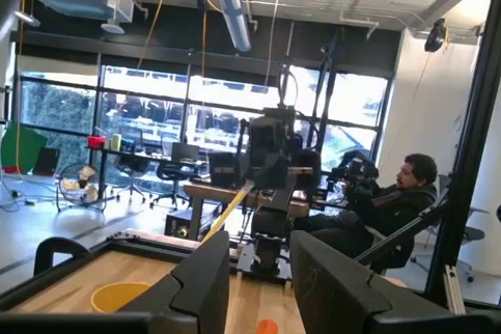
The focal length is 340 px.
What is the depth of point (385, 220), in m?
2.11
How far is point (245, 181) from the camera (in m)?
0.51
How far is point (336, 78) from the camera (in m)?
4.15
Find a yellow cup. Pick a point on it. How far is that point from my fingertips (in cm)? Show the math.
Where the fingertips would meet: at (262, 248), depth ≈ 11.0 cm
Yellow cup: at (117, 294), depth ≈ 39.0 cm
Ahead = object depth - fingertip depth = 39.0 - 11.0 = 28.0 cm
Right of the fingertips ≈ -14.2 cm
Down from the fingertips ≈ 10.2 cm
Distance = √(ahead² + right² + down²) = √(28.0² + (-14.2)² + 10.2²) = 33.0 cm
